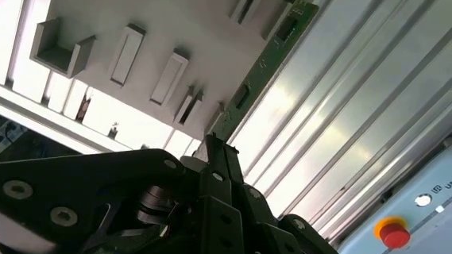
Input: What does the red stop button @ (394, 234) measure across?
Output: Around 0.033m
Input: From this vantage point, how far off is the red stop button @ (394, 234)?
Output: Around 0.355m
